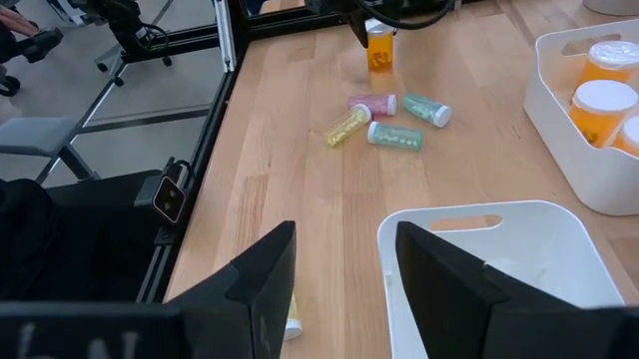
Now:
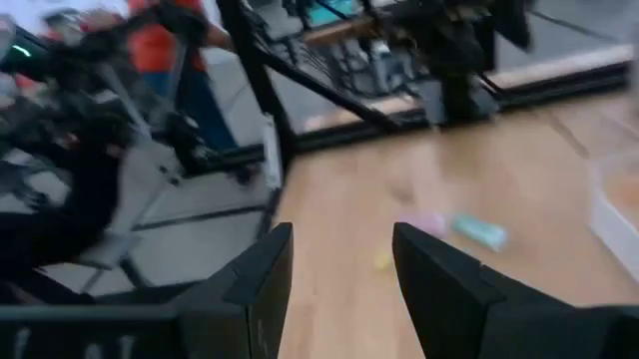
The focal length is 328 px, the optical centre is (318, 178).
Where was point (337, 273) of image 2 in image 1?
[291, 148]
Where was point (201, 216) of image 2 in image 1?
[150, 119]
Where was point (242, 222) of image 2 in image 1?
[196, 126]
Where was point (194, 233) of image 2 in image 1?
[144, 136]
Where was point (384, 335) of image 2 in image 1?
[333, 197]
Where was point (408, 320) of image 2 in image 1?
[355, 184]
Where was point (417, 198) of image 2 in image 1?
[372, 82]
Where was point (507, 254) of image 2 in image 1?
[449, 130]
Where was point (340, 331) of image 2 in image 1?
[293, 195]
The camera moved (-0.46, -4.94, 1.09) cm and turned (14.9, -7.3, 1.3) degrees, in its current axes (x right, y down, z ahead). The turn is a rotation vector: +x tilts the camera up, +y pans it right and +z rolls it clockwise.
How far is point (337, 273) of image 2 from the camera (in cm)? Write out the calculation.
Same point in image 1: (291, 148)
Lens distortion: small
With the camera's turn undone = (291, 148) rotated by (-14.9, 7.3, -1.3) degrees = (333, 234)
Parallax in y = 234 - 273 = -39 px
Pixels from centre = 234 - 178 = 56 px
Depth = (focal length * move down - pixels from centre * move ahead) / parallax = (328 * (-4.94) - 56 * 1.09) / (-39) = (-1620.32 - 61.04) / (-39) = -1681.36 / (-39) = 43.1 cm
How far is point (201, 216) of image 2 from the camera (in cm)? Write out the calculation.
Same point in image 1: (150, 119)
Lens distortion: small
With the camera's turn undone = (150, 119) rotated by (-14.9, 7.3, -1.3) degrees = (201, 209)
Parallax in y = 209 - 216 = -7 px, too small to triangulate
Estimated depth: about 210.0 cm
